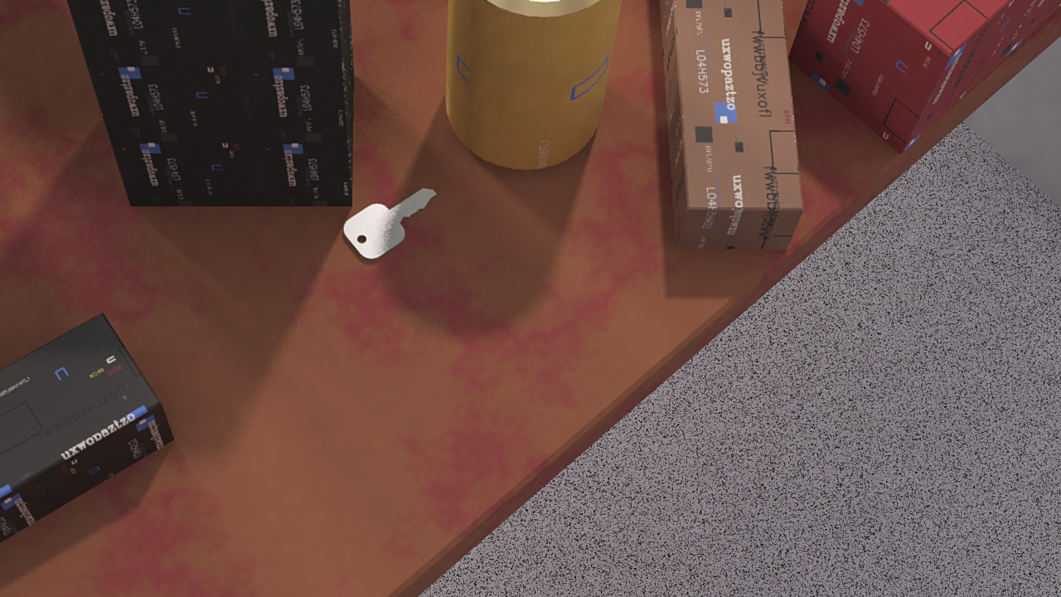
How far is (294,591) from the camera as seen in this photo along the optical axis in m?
0.674

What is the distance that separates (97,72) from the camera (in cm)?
64.3

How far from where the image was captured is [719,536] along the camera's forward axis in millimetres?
1479

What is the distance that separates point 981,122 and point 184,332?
1086 mm

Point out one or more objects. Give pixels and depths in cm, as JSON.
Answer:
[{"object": "key", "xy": [384, 225], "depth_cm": 73.6}]

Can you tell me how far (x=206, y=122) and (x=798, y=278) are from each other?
974 millimetres

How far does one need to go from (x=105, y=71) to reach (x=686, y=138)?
22.9 centimetres

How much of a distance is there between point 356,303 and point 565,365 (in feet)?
0.287

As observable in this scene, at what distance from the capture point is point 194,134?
2.246ft

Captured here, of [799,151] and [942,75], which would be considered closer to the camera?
[942,75]

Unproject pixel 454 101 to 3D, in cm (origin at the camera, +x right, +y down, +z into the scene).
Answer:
(-3.1, -8.0, 73.4)

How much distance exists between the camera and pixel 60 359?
0.664 metres

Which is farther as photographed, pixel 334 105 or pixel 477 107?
pixel 477 107

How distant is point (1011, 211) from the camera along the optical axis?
162.3 centimetres

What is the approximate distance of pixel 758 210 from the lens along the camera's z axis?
712 millimetres

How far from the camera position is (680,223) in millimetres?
730

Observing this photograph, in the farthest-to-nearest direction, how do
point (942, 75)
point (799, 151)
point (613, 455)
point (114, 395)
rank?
point (613, 455), point (799, 151), point (942, 75), point (114, 395)

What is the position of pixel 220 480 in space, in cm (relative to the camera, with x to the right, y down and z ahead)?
(-11.8, 7.0, 69.0)
